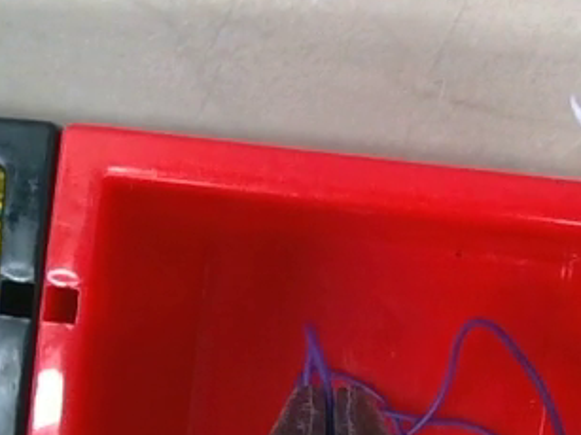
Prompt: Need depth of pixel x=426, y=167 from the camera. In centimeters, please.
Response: about 15.2 centimeters

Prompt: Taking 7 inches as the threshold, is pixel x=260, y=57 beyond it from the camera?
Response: yes

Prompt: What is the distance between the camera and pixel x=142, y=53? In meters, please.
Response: about 0.246 meters

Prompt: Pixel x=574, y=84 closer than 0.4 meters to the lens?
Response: yes

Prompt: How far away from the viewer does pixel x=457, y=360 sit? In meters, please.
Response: about 0.219 meters

